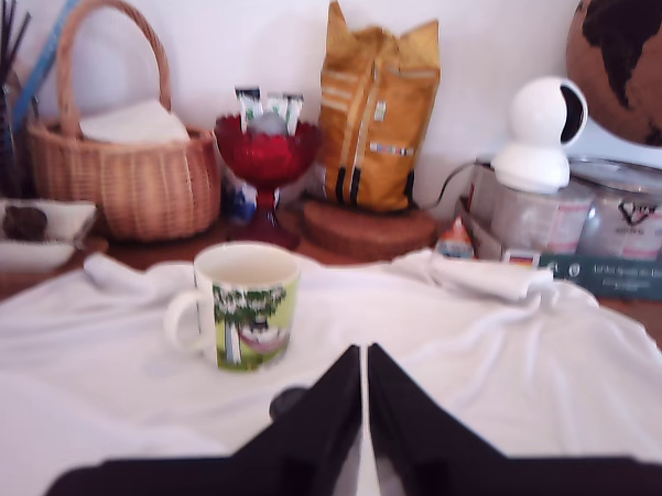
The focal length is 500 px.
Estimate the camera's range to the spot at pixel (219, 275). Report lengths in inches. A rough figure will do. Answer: The camera is 16 in from the spot at pixel (219, 275).
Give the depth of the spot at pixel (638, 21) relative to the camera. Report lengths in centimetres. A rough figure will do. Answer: The depth is 54 cm.
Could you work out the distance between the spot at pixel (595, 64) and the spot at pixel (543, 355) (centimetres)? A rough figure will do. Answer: Just about 37 cm.
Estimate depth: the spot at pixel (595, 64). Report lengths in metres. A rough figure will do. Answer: Maybe 0.59 m.
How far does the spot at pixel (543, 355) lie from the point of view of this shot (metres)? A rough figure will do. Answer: Looks like 0.44 m.
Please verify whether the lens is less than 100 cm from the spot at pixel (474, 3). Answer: Yes
